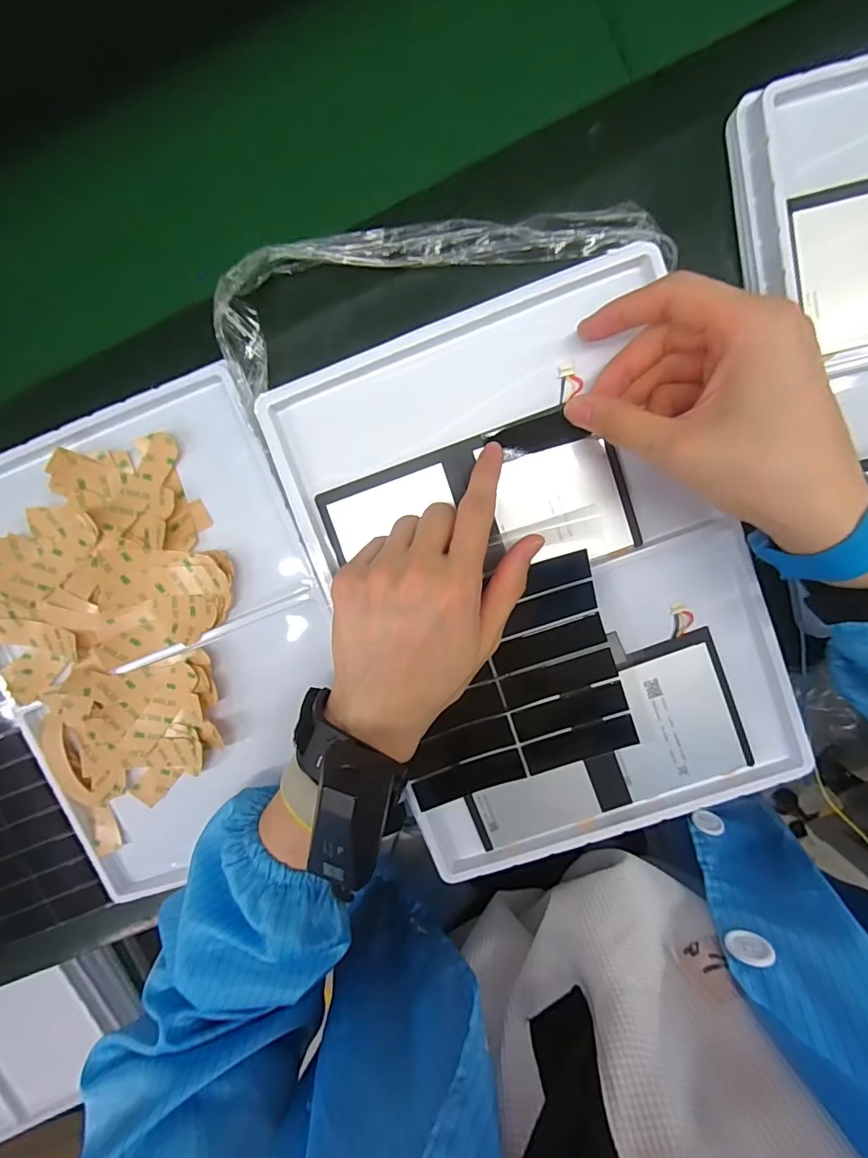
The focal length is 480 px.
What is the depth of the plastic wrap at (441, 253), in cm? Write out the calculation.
Opposite edges: (220, 350), (644, 209)
True size ≈ 26.7 cm
Size in the image = sqrt((644 - 220)^2 + (350 - 209)^2) = 447 px
Depth = focal length * true size / size in the image = 480 * 26.7 / 447 = 28.7 cm
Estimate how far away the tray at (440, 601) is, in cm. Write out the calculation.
Opposite edges: (264, 839), (712, 463)
True size ≈ 36.7 cm
Size in the image = sqrt((712 - 264)^2 + (839 - 463)^2) = 585 px
Depth = focal length * true size / size in the image = 480 * 36.7 / 585 = 30.1 cm
